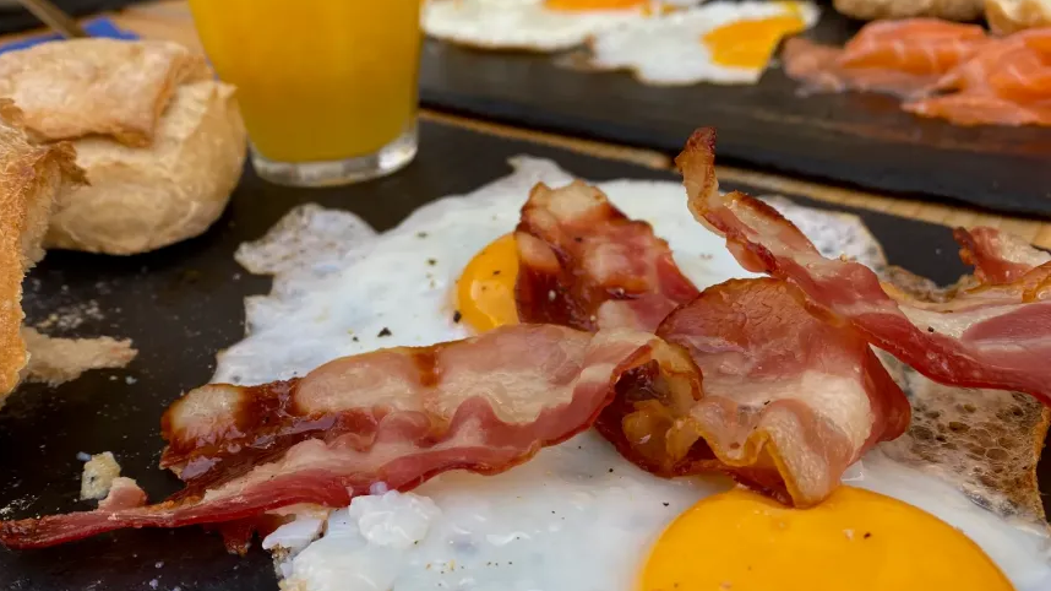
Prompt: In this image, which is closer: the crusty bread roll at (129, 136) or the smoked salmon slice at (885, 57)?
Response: crusty bread roll

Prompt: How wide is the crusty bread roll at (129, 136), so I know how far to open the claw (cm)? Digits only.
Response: 8.0

